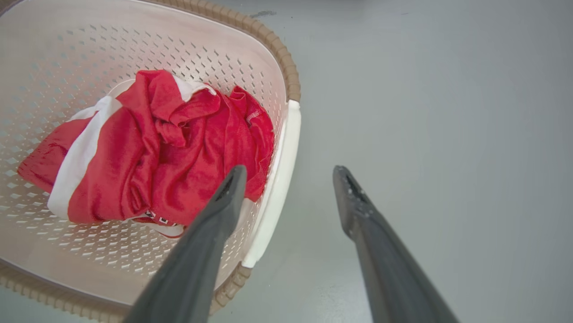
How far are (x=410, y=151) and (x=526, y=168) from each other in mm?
207

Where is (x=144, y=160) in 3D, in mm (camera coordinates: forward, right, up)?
(237, -152, -3)

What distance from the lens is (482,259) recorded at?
321 millimetres

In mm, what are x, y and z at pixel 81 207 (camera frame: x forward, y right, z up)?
(223, -212, -52)

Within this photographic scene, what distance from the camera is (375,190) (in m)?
0.33

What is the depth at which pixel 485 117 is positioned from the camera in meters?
0.36

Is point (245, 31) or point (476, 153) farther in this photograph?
point (476, 153)

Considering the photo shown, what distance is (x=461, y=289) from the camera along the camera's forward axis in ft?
1.02

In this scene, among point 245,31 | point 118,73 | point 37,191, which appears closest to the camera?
point 245,31

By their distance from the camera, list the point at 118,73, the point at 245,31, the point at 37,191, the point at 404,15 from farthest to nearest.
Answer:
the point at 404,15 → the point at 118,73 → the point at 37,191 → the point at 245,31

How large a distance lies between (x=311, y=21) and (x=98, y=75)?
13.28 inches

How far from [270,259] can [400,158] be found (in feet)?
0.82

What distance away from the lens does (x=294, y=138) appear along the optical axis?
0.553ft

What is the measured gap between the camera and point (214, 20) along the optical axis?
0.640 ft

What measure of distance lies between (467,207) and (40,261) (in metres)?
0.51

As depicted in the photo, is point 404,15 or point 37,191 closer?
point 37,191

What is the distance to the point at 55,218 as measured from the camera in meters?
0.23

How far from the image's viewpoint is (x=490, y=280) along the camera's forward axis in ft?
1.04

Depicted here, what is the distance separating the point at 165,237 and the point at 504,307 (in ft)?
1.62

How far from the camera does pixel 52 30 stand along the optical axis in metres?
0.23

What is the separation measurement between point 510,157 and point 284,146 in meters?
0.42

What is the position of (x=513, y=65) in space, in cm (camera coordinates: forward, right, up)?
(37.9, 41.6, 16.8)
